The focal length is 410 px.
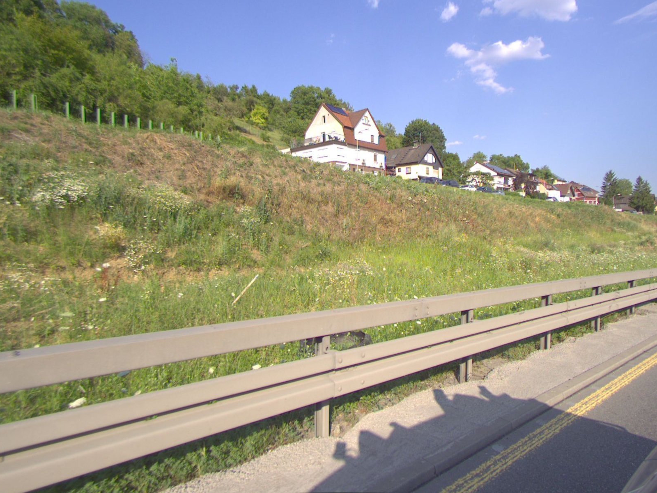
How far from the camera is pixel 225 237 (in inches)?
461

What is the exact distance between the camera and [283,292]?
806 centimetres

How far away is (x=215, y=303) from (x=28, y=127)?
1094 cm

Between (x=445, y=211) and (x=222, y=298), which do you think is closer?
(x=222, y=298)

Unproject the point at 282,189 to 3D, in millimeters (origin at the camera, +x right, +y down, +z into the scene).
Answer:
(-1987, -2402, 17936)

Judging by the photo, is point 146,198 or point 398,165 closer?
point 146,198

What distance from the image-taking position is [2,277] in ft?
22.2

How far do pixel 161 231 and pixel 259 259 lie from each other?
2811 mm

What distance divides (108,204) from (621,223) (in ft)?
235

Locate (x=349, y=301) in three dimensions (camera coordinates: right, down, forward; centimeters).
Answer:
(39, 95, 729)

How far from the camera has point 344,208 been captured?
63.5 ft

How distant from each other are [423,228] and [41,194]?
1642 cm

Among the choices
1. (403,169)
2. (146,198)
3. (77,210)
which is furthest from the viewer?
(403,169)

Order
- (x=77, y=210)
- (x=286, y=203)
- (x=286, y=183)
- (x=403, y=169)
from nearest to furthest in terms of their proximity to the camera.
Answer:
(x=77, y=210) < (x=286, y=203) < (x=286, y=183) < (x=403, y=169)

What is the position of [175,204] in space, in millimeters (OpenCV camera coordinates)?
(-4449, -1182, 12102)

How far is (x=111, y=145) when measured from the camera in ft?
48.2

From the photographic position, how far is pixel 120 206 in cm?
1016

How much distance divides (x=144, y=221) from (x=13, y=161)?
333cm

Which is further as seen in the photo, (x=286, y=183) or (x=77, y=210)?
(x=286, y=183)

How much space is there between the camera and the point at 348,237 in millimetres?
17583

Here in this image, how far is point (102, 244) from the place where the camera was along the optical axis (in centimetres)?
961

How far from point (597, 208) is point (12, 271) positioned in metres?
75.5

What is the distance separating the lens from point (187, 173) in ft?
50.4
